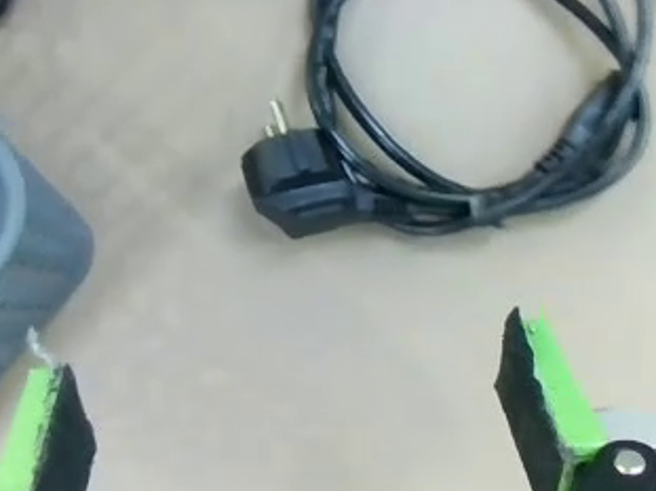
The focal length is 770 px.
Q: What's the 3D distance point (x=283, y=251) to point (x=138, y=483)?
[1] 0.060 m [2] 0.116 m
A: [2] 0.116 m
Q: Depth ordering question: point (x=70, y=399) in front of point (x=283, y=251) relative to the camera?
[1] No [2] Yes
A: [2] Yes
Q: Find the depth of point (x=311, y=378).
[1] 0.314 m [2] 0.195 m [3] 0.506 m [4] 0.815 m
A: [1] 0.314 m
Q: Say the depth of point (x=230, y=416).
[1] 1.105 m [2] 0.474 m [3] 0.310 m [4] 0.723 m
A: [3] 0.310 m
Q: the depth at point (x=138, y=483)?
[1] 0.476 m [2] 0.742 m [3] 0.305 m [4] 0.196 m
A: [3] 0.305 m
